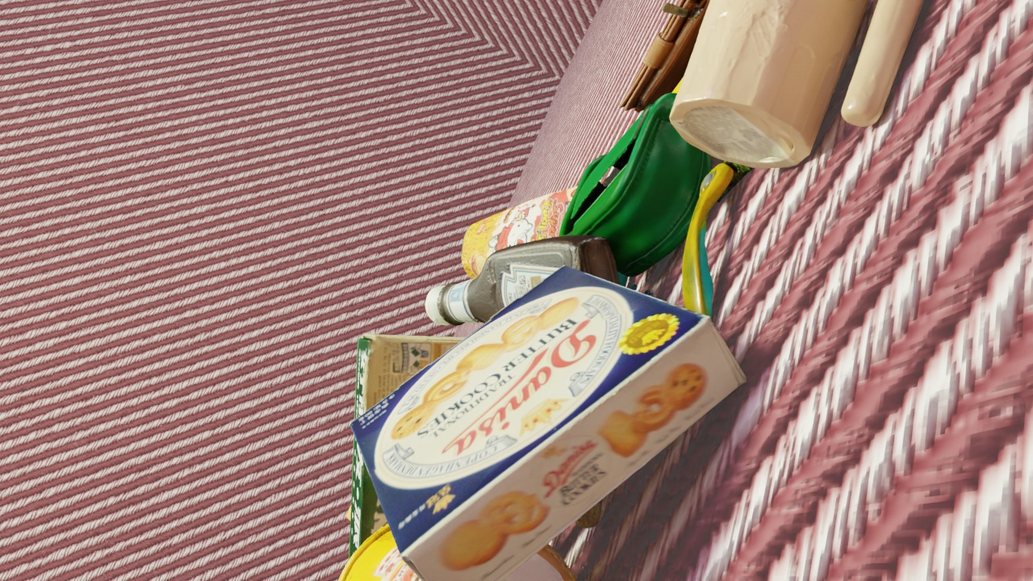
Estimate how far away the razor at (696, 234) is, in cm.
46.4
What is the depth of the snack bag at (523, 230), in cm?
84.9
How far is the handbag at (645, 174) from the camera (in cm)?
58.0
